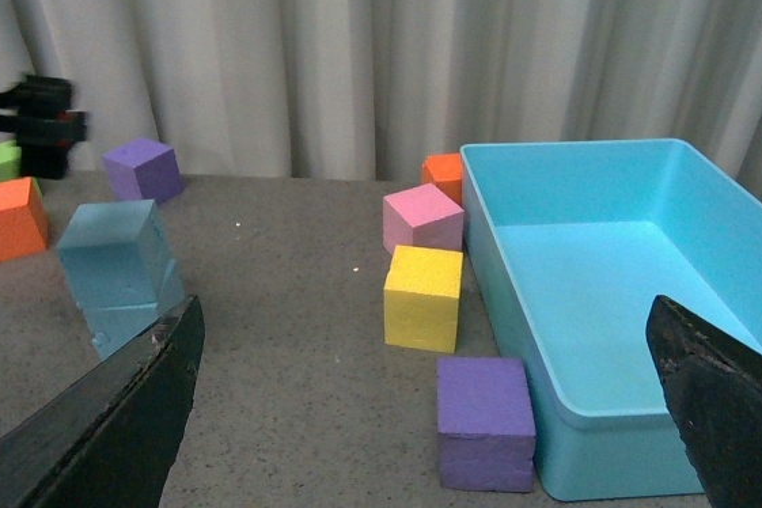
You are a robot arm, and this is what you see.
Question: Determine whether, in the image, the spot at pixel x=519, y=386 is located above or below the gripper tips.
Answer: below

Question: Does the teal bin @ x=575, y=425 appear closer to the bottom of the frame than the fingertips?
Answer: yes

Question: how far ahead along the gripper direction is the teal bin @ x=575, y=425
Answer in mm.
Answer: approx. 114 millimetres

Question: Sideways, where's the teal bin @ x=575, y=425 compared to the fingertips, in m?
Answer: right 0.104 metres

